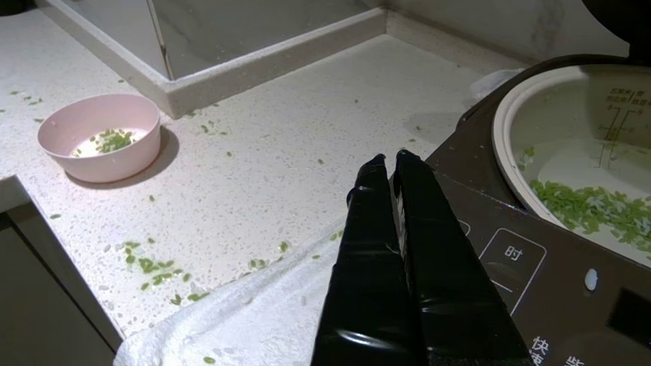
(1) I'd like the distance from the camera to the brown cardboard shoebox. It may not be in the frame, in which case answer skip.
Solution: skip
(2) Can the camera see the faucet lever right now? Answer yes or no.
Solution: no
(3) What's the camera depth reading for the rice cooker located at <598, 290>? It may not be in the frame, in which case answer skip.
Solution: Its depth is about 13.0 centimeters.
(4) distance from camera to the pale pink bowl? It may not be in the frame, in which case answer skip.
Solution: It's about 44.1 centimeters away.
